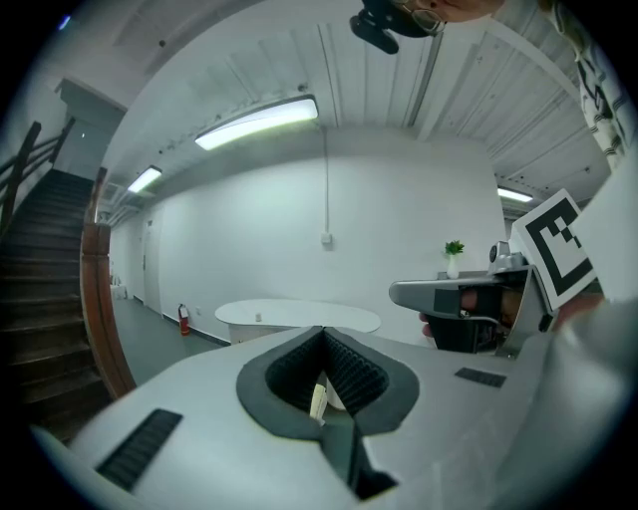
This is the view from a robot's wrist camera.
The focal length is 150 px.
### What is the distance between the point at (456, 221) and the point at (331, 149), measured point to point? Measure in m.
1.49m.

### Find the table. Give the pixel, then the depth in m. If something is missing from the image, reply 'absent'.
(297, 315), 1.05m

